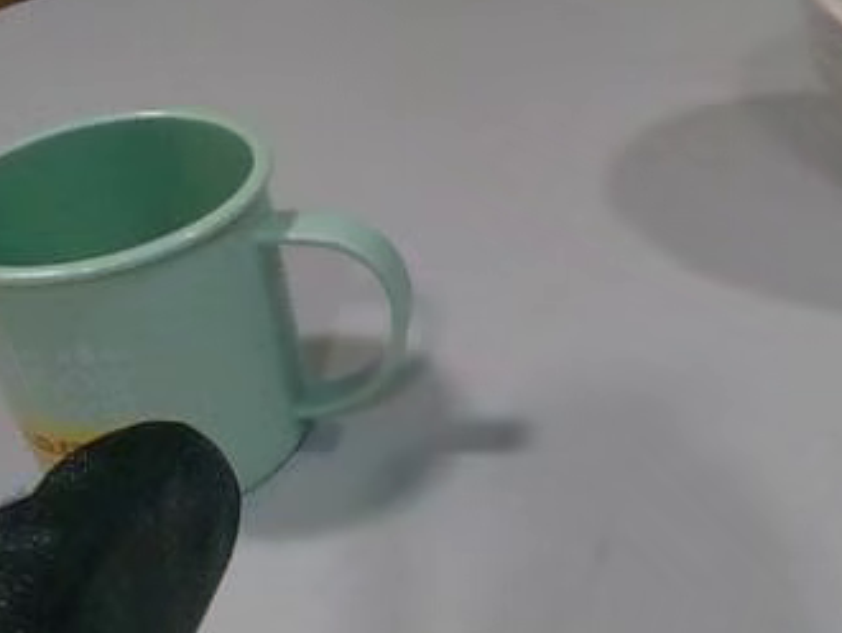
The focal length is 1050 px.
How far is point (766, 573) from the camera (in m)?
0.226
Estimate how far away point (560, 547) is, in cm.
23.8
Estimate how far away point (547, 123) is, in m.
0.402
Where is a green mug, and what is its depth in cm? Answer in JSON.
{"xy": [136, 315], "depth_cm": 21.7}
